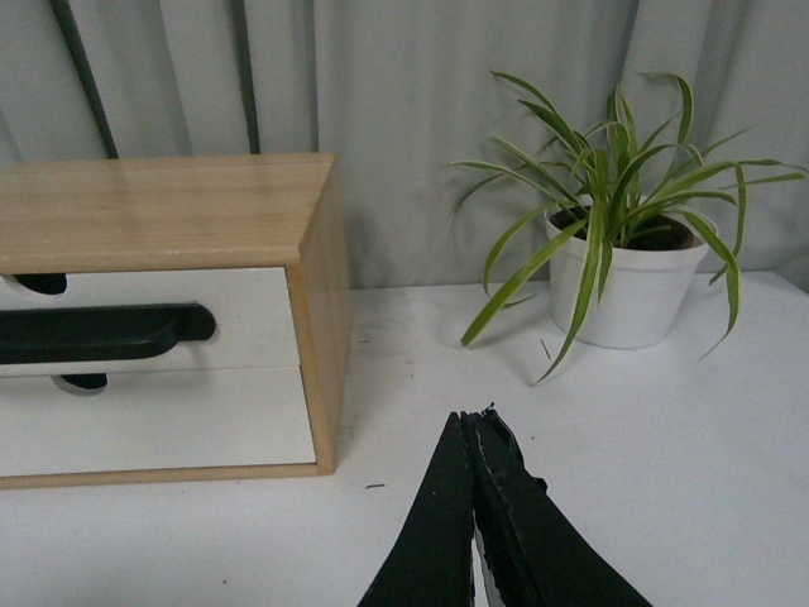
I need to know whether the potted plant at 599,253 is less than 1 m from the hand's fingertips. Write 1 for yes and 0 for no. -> 1
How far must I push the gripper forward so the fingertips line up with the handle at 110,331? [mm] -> 189 mm
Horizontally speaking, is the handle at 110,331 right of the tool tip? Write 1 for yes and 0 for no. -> 0
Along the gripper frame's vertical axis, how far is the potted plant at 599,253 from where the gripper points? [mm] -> 126 mm down
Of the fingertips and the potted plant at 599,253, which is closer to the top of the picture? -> the potted plant at 599,253
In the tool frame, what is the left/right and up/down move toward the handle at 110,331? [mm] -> 194 mm left, then 100 mm down
